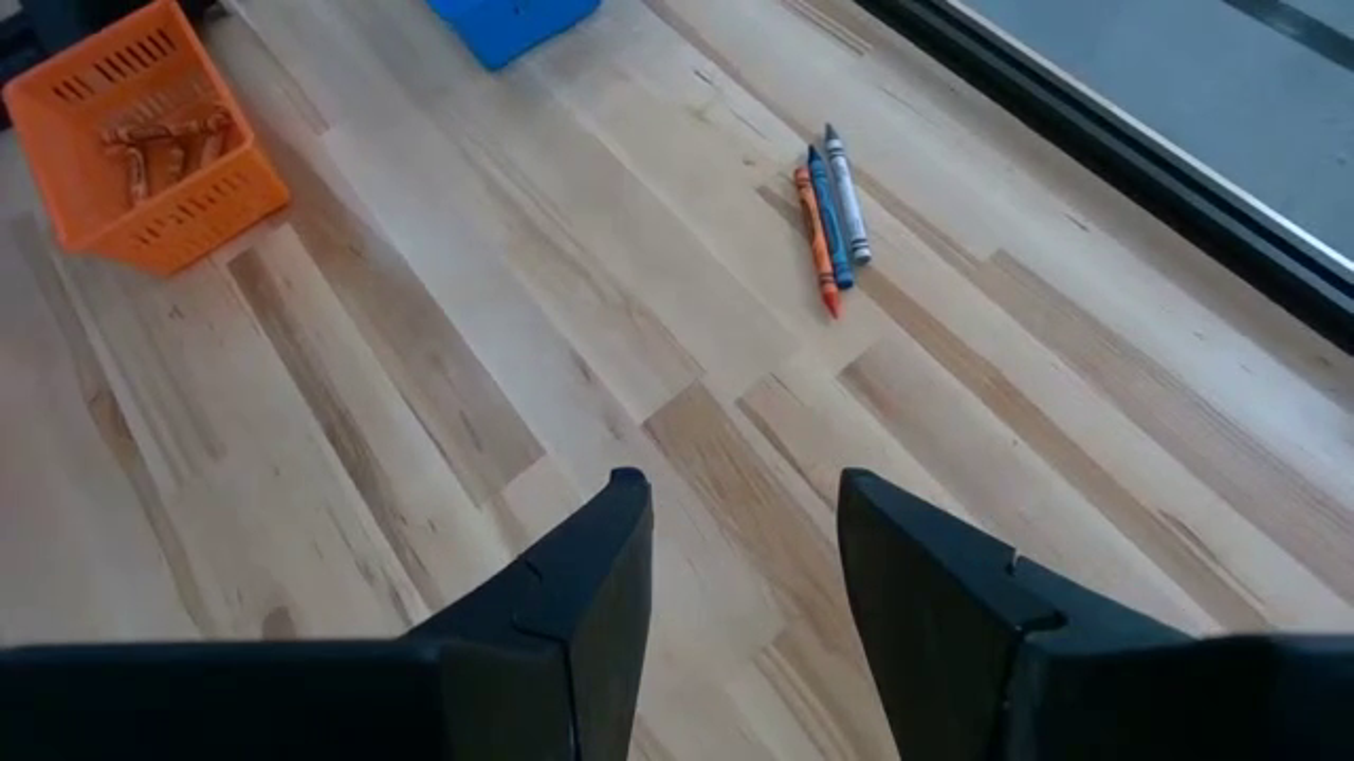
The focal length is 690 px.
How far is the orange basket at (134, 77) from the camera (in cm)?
42.8
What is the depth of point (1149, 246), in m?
0.348
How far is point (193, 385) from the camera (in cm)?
38.2
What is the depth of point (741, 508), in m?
0.324
